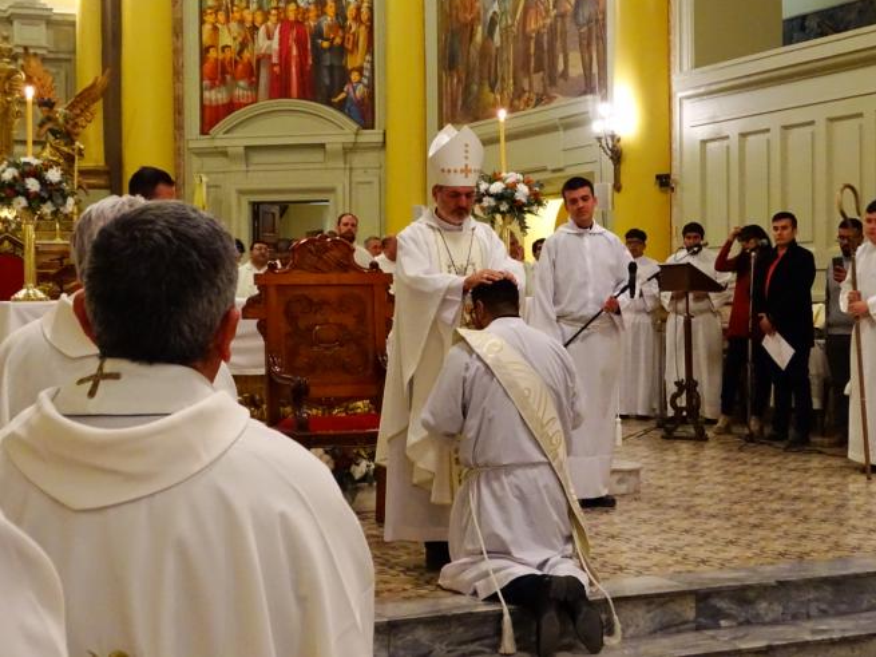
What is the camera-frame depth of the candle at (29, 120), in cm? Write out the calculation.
Edges: (29, 84), (29, 157)
Actual size across the view ≈ 41.5 cm
Apparent size = 157 - 84 = 73 px
Focal length ≈ 1370 px
Distance = focal length × actual size / apparent size = 1370 × 41.5 / 73 = 778.8 cm
